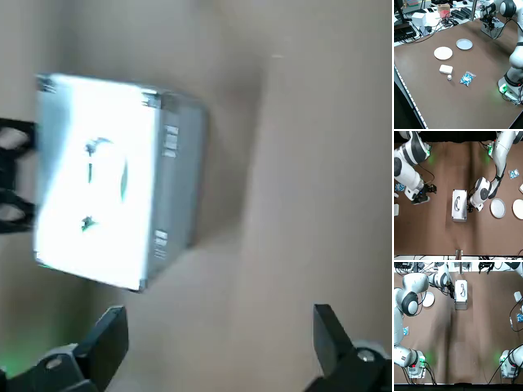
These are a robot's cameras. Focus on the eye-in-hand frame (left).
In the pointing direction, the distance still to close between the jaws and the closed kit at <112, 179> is 21.9 cm.
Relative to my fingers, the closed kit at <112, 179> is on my left.
